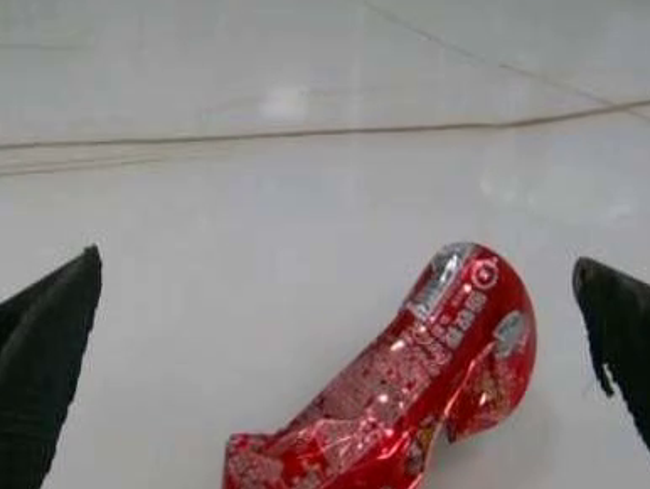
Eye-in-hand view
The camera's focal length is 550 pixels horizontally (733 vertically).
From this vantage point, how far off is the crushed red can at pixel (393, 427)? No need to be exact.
Measured from the camera, the crushed red can at pixel (393, 427) is 17 centimeters away.
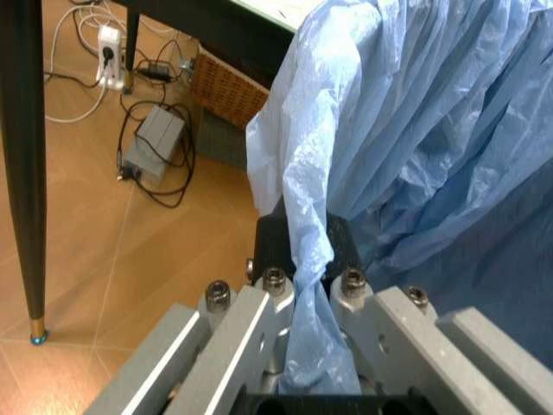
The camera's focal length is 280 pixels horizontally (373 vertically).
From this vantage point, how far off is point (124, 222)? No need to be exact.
Measured from the camera, point (124, 222) is 92 centimeters away.
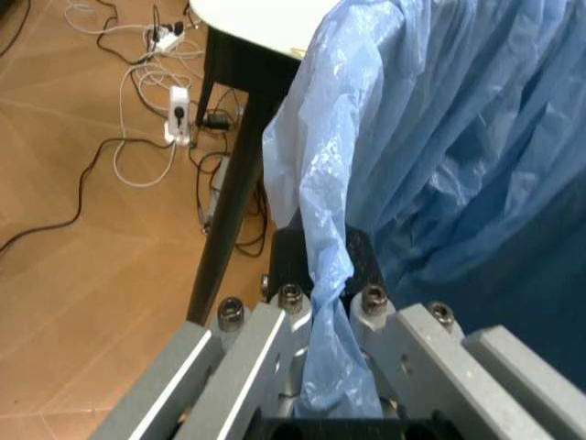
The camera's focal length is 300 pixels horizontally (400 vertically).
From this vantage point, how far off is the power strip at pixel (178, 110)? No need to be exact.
Measured from the camera, the power strip at pixel (178, 110) is 115 centimeters away.
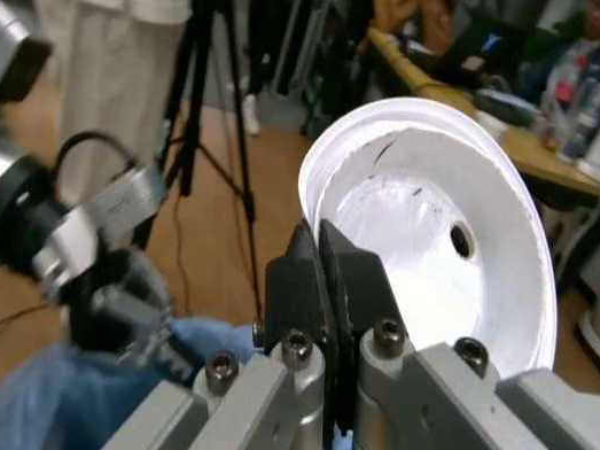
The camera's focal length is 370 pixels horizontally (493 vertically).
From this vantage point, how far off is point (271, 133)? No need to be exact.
Measured from the camera, point (271, 133) is 254 centimeters away.
